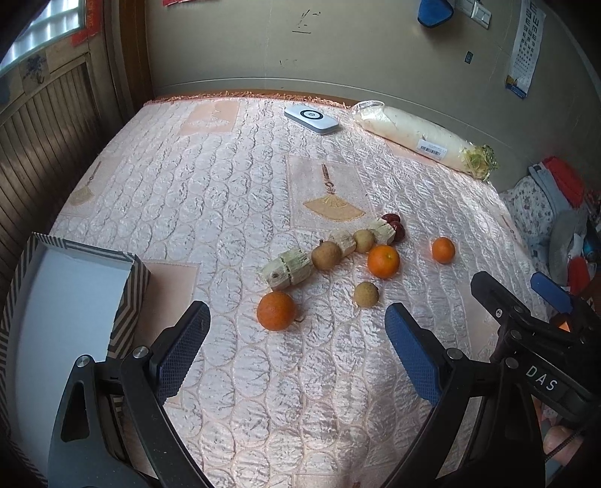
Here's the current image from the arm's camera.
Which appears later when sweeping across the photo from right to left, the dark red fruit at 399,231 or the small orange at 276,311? The small orange.
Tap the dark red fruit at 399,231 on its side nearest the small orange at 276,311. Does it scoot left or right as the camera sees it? Right.
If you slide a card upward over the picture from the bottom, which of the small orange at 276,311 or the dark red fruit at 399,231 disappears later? The dark red fruit.
